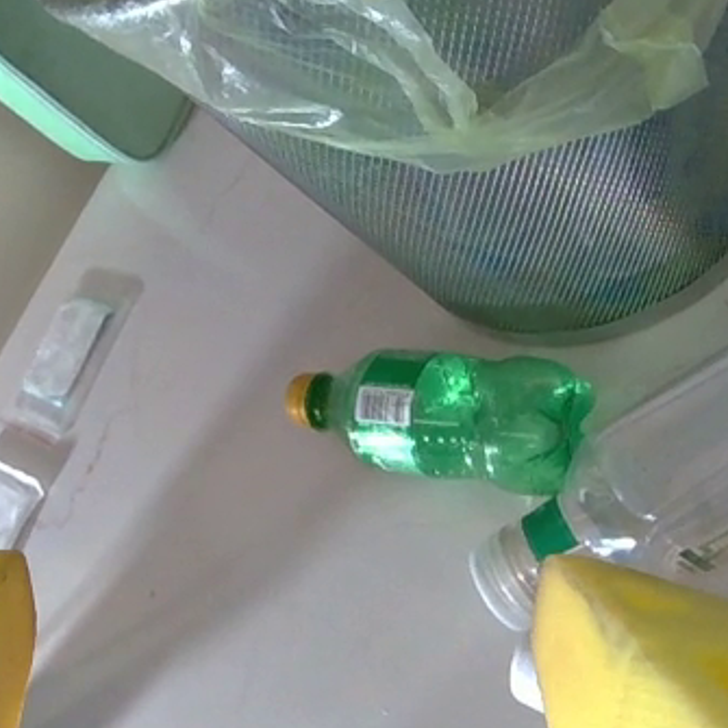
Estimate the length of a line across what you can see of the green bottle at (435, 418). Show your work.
True size ≈ 5.7 cm
Endpoints: (426, 475), (447, 355)
Size in pixels = sqrt((447 - 426)^2 + (475 - 355)^2) = 122 px
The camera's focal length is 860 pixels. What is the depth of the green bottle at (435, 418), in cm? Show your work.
Distance from the camera = focal length * true size / size in pixels = 860 * 5.7 / 122 = 40.2 cm
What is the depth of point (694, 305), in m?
0.400
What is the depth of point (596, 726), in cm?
7.7
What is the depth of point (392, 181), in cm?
32.4
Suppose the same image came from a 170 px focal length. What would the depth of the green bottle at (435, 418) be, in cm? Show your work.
Distance from the camera = focal length * true size / size in pixels = 170 * 5.7 / 122 = 7.9 cm
